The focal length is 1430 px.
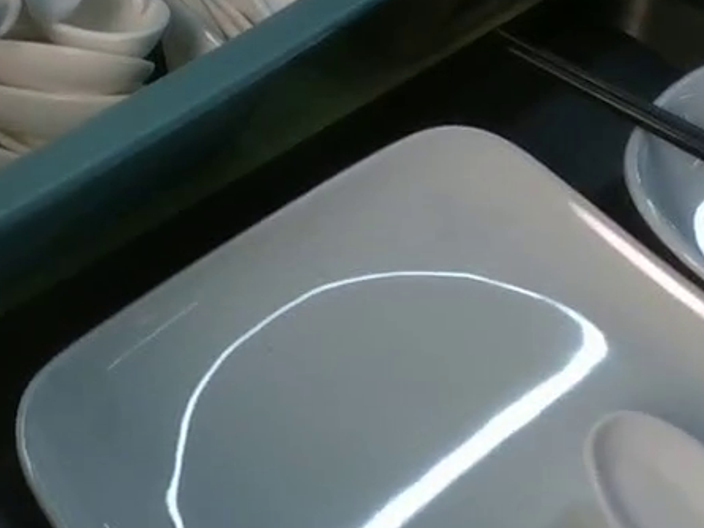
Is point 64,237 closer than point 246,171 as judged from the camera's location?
Yes

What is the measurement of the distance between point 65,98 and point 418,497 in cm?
16.0

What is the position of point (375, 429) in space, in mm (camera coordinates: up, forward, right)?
(-51, 442, 7)

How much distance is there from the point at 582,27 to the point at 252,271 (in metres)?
0.223

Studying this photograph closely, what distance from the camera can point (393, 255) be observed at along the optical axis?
0.483 metres

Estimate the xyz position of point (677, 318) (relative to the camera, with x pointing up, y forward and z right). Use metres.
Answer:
(-0.019, 0.504, 0.110)

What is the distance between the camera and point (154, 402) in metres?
0.417

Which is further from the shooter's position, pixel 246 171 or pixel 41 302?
pixel 246 171

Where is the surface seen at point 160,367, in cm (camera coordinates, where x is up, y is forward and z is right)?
(-3.1, 42.3, -5.7)

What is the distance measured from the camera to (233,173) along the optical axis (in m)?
0.500

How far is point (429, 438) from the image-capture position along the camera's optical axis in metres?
0.446

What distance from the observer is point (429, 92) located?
552 mm

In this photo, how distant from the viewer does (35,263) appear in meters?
0.430

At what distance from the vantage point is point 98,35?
1.382 feet

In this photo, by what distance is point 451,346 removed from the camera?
18.57 inches

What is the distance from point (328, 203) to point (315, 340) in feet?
0.172

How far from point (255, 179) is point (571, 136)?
0.449 ft

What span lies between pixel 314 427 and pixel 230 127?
105 mm

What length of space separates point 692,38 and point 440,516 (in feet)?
0.900

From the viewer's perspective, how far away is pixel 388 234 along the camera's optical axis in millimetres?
486
